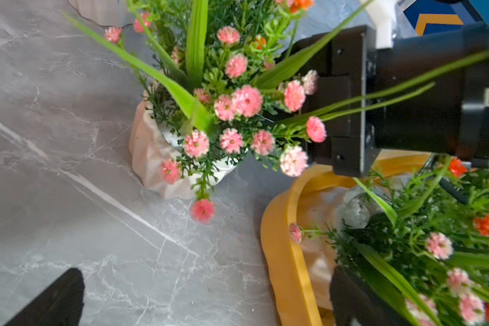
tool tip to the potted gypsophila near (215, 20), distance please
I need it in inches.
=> 4 inches
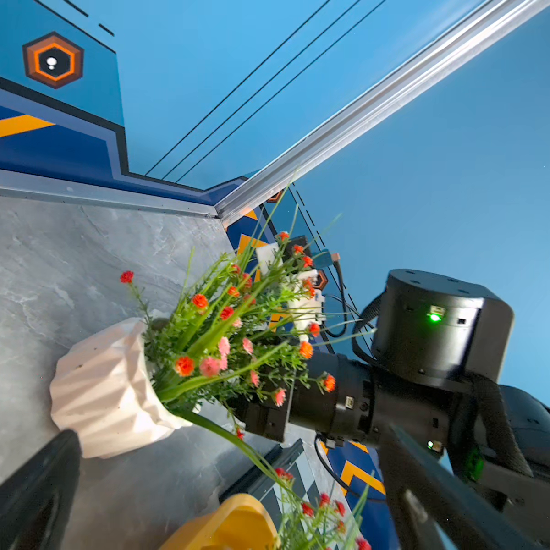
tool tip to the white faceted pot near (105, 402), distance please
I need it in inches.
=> 6 inches
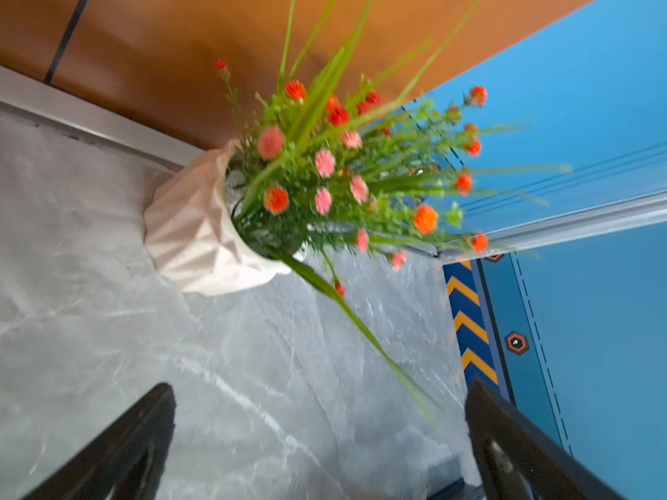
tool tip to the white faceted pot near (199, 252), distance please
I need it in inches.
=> 5 inches
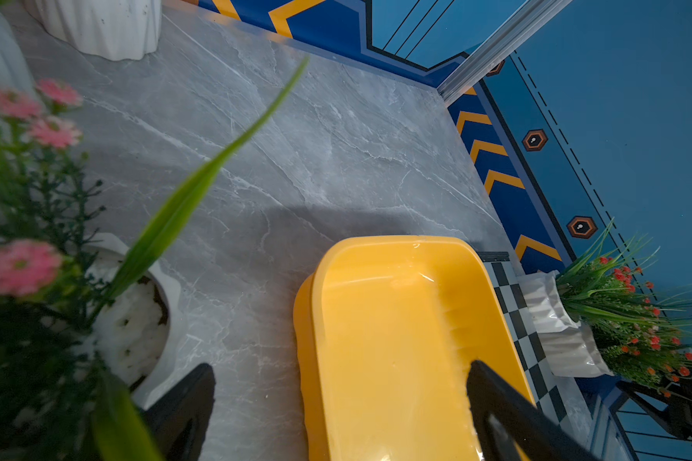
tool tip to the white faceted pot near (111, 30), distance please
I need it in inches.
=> 11 inches
